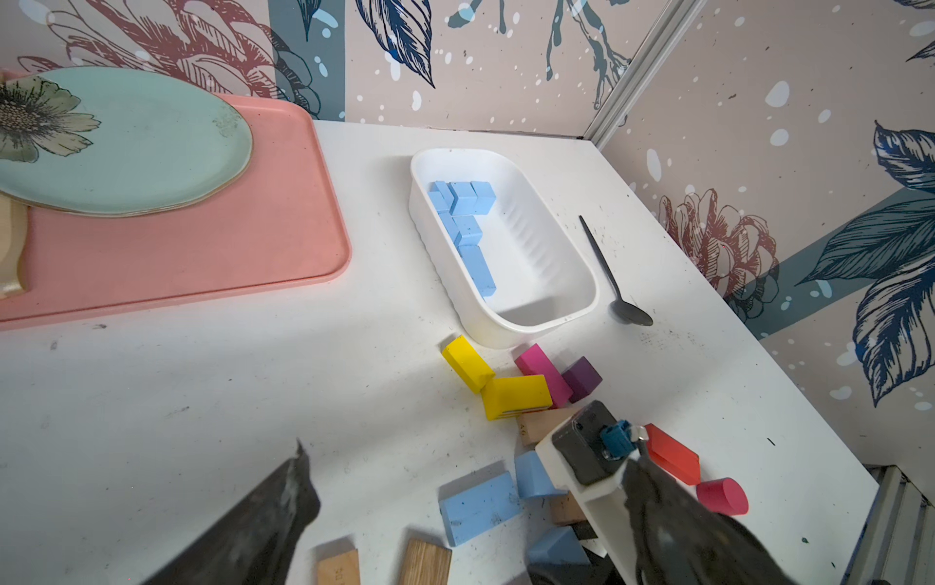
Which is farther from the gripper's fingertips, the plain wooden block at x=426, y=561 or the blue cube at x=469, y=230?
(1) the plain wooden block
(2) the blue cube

(2) the blue cube

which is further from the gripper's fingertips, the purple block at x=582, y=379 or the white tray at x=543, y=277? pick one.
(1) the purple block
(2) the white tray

(2) the white tray

